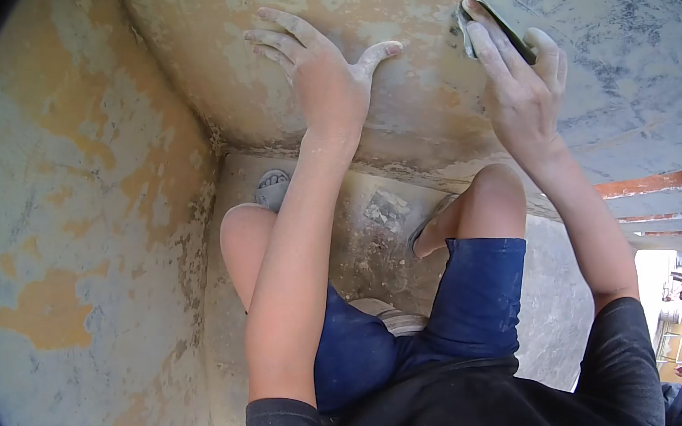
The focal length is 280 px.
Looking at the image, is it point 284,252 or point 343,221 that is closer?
point 284,252

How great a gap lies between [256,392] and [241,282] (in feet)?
0.428

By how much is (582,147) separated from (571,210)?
0.808 ft

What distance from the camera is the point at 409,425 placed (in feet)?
0.803

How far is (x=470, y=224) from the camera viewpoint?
43.1 centimetres

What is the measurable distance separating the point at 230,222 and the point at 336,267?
57.9 cm

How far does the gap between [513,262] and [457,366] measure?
0.192m

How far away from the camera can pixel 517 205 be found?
0.389 meters

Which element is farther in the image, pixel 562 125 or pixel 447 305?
pixel 447 305

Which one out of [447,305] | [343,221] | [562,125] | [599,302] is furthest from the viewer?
[343,221]

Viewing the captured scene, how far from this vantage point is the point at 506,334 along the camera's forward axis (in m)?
0.368

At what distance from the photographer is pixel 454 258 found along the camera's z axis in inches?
18.07

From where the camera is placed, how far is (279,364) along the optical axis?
247 millimetres

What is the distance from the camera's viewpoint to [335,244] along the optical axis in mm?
871

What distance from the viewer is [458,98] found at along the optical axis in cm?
34.6

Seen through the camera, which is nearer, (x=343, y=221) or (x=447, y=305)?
(x=447, y=305)

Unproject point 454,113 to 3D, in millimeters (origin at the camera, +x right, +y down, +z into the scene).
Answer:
(177, -161, 393)

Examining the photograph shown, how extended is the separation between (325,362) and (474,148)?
19.04 inches

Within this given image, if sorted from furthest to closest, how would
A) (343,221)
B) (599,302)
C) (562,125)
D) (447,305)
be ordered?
(343,221) > (447,305) > (562,125) > (599,302)

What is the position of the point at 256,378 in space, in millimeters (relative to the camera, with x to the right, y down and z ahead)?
(-93, 169, 240)

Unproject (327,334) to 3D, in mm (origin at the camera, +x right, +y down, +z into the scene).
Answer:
(-21, 155, 330)

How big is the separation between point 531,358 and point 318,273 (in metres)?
1.366

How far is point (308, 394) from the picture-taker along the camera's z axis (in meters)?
0.253
